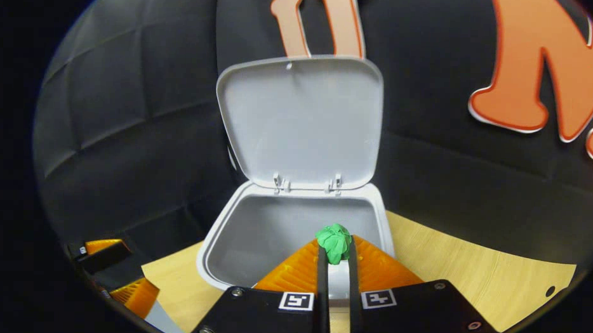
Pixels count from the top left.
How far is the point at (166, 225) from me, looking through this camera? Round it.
70 centimeters

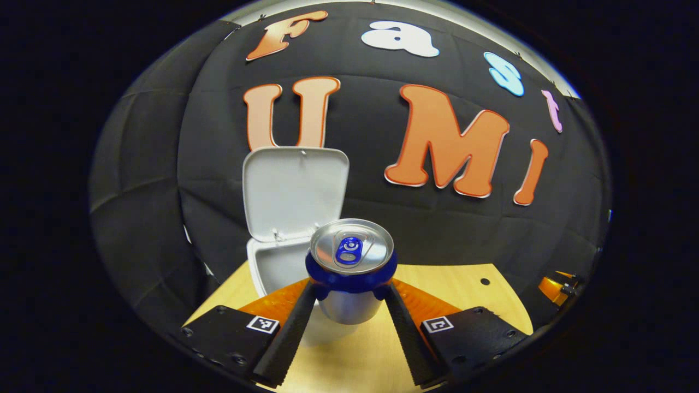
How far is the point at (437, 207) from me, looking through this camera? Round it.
49 centimeters

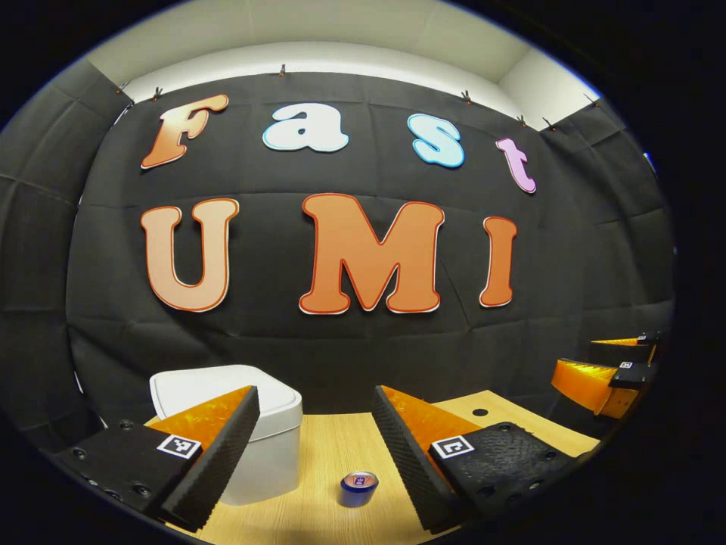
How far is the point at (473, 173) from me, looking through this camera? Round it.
67 centimeters

